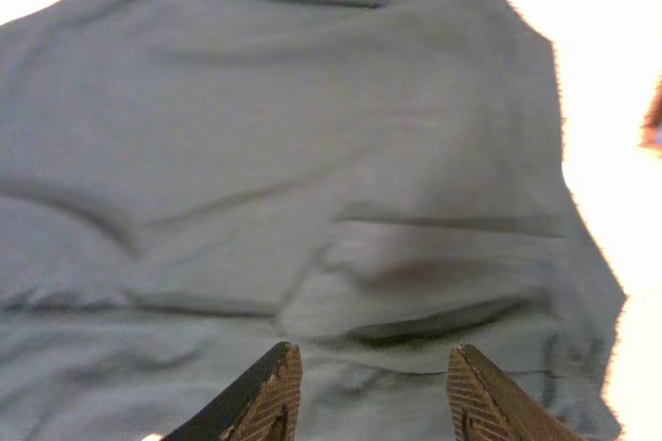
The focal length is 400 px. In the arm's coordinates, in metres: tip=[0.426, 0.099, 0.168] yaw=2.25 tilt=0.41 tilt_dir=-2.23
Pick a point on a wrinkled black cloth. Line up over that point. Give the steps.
Wrinkled black cloth: pixel (292, 161)
Where the gripper would land: (400, 263)
Error right in the picture ≈ -0.076 m
Error up in the picture ≈ 0.070 m
Picture right, in the arm's axes = (cos(yaw), sin(yaw)) = (cos(2.25), sin(2.25)) = (-0.628, 0.778)
Picture up, in the arm's axes = (-sin(yaw), cos(yaw)) = (-0.778, -0.628)
Move = error right × picture right + error up × picture up = -0.076 × (-0.628, 0.778) + 0.070 × (-0.778, -0.628) = (-0.007, -0.103) m
Target = tip + move = (0.426, 0.099) + (-0.007, -0.103) = (0.419, -0.004) m
Length of the move = √((-0.007)² + (-0.103)²) = 0.103 m
Lined up already (within 0.02 m)? 0.103 ≥ 0.02, so no
